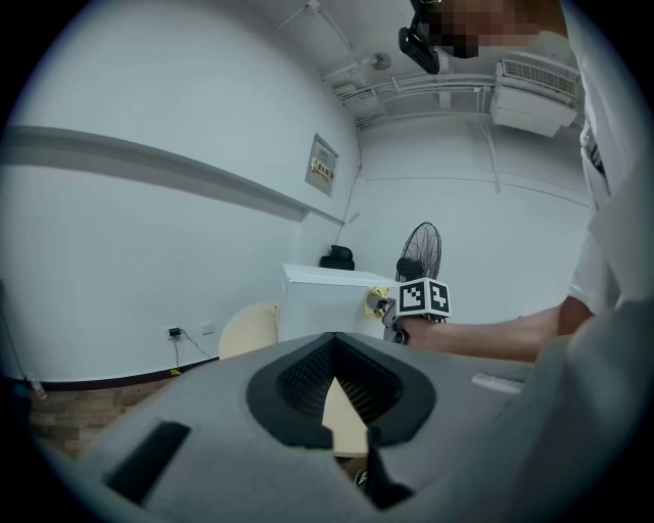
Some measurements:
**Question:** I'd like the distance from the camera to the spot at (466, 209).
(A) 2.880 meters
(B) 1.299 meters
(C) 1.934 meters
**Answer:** (B) 1.299 meters

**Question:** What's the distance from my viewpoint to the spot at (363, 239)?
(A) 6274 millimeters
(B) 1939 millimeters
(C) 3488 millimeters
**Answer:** (B) 1939 millimeters

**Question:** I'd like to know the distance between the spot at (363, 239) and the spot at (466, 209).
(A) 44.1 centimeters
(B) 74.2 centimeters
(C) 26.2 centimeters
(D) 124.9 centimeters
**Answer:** (D) 124.9 centimeters

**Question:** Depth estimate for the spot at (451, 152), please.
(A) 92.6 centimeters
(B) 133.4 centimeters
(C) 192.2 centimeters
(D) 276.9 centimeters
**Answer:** (B) 133.4 centimeters

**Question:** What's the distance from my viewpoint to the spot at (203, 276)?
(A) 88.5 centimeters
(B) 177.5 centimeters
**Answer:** (A) 88.5 centimeters

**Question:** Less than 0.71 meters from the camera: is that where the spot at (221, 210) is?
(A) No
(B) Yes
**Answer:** (A) No

